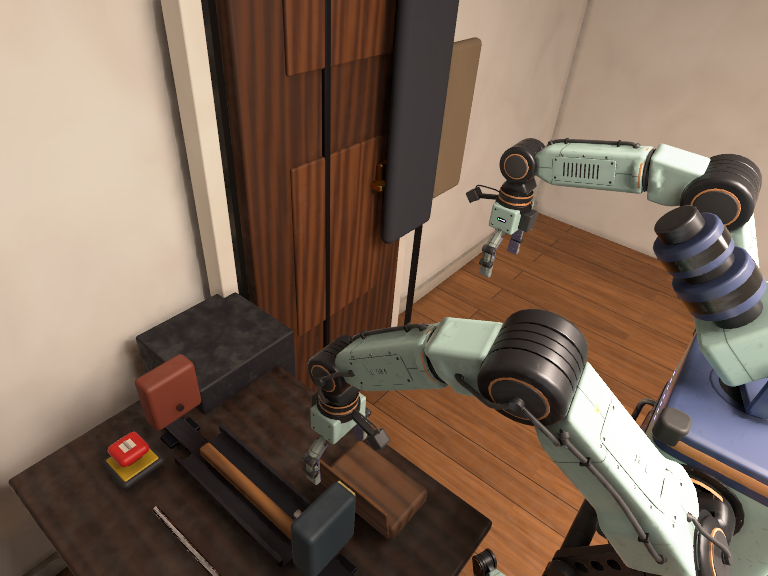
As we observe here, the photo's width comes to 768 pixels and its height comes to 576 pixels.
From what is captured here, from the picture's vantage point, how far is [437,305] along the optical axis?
10.246ft

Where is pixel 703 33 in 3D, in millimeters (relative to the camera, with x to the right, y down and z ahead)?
(1812, -1443, 2981)

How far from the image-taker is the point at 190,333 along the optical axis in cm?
157.2

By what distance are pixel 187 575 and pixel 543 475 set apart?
1583 mm

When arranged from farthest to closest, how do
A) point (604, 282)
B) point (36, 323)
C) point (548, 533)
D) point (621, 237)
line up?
1. point (621, 237)
2. point (604, 282)
3. point (548, 533)
4. point (36, 323)

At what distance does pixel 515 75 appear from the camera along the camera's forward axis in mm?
2943

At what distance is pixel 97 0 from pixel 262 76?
0.409m

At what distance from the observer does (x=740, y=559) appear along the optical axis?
2.301ft

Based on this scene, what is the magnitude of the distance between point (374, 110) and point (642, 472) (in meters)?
1.576

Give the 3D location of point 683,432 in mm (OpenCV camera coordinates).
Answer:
(381, 184, 668)

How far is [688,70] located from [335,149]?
2.492 metres

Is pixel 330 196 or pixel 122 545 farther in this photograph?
pixel 330 196

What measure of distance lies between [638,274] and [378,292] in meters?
2.038

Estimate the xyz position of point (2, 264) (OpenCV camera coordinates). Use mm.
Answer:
(-918, -57, 1265)

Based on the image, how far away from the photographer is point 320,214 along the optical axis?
186.7 cm

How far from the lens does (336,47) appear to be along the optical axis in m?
1.587

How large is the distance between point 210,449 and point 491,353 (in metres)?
0.980

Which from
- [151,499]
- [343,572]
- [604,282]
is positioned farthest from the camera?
[604,282]

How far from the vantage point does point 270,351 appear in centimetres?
156.4

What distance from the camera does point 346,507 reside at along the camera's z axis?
1.008 m

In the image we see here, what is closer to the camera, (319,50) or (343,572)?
(343,572)

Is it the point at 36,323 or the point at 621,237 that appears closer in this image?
the point at 36,323

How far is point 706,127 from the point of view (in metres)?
3.171
